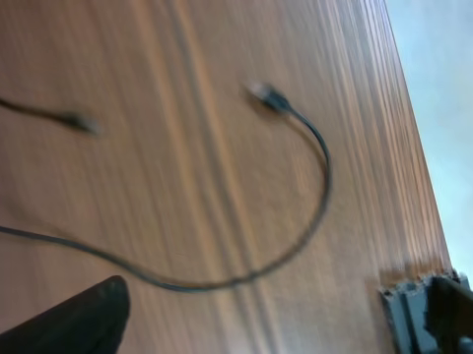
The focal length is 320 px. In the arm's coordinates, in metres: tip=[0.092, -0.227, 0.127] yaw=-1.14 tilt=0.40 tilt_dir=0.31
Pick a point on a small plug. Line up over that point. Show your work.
Small plug: at (262, 91)
Going straight down, the gripper lands at: (273, 218)
Gap right in the image ≈ -0.009 m
Gap up in the image ≈ 0.092 m
Image right, in the arm's axes = (cos(yaw), sin(yaw)) = (cos(-1.14), sin(-1.14)) = (0.418, -0.909)
Image up, in the arm's axes = (-sin(yaw), cos(yaw)) = (0.909, 0.418)
Move = gap right × image right + gap up × image up = -0.009 × (0.418, -0.909) + 0.092 × (0.909, 0.418) = (0.080, 0.047) m
Goal = tip + move = (0.092, -0.227) + (0.080, 0.047) = (0.172, -0.180) m
Distance to move = √(0.080² + 0.047²) = 0.093 m
Lined up before the move (within 0.02 m)? 0.093 ≥ 0.02, so no
